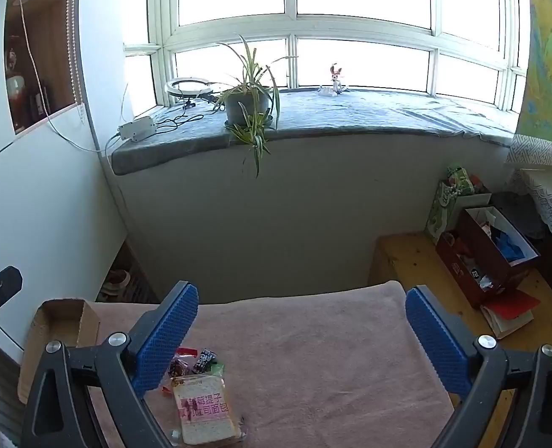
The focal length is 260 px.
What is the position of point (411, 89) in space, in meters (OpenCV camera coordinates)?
(0.817, -0.824, 1.281)

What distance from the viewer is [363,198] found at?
2.704ft

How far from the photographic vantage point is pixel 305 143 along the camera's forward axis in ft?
2.319

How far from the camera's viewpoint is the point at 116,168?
0.714 meters

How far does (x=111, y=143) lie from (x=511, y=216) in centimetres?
144.6

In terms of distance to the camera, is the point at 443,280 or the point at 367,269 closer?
the point at 443,280

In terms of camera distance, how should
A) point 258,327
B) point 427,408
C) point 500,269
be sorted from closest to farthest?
point 427,408
point 258,327
point 500,269

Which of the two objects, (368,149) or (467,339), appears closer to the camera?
(467,339)

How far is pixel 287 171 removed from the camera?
29.76 inches

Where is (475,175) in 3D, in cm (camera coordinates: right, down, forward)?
(75.5, -18.1, 76.4)

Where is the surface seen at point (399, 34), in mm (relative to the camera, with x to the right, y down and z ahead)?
(672, -1071, 1053)

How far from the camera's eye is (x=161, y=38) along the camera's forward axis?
3.412 ft

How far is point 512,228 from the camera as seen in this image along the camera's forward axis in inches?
24.48

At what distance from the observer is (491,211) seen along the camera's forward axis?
719mm

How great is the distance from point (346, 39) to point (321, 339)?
1.415 m

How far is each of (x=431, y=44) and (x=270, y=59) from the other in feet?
3.211

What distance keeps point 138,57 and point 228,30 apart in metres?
0.481

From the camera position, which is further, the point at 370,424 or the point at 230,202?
the point at 230,202

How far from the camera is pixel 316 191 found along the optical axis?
0.800 m

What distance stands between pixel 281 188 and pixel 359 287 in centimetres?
61.4

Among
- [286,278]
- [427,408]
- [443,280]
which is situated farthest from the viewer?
[286,278]

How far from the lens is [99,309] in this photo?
18.10 inches

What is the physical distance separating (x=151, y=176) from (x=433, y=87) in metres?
1.593
